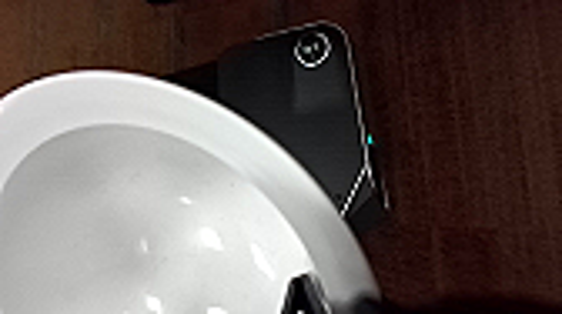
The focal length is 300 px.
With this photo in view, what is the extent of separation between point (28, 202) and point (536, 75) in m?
0.81

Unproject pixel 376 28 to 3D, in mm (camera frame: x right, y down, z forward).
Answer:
(225, -303, 709)

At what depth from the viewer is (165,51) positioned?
90.1 cm

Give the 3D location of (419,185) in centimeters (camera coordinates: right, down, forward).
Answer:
(30.5, 6.2, 66.0)

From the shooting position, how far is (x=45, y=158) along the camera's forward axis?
0.512 ft

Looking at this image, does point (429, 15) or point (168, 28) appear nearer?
point (429, 15)

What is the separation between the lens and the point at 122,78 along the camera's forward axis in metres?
0.13

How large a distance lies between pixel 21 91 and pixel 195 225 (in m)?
0.11

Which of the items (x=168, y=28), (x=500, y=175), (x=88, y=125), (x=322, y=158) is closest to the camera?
(x=88, y=125)

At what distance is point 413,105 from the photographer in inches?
26.55

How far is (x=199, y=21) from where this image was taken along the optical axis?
0.87 meters

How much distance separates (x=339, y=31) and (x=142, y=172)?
0.40 metres

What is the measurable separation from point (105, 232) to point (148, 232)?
24 millimetres

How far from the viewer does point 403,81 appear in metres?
0.68

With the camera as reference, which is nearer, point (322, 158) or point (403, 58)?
point (322, 158)

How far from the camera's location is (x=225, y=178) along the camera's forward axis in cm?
16.3

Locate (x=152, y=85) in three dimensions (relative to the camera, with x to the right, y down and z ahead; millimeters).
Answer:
(-56, -32, 133)

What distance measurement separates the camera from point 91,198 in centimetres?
16.9

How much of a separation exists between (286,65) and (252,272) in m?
0.38

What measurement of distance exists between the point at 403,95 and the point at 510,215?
328 mm

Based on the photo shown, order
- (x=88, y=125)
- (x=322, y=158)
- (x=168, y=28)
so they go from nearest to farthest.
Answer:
(x=88, y=125)
(x=322, y=158)
(x=168, y=28)

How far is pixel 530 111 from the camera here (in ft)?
2.00

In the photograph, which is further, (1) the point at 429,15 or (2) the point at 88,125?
(1) the point at 429,15
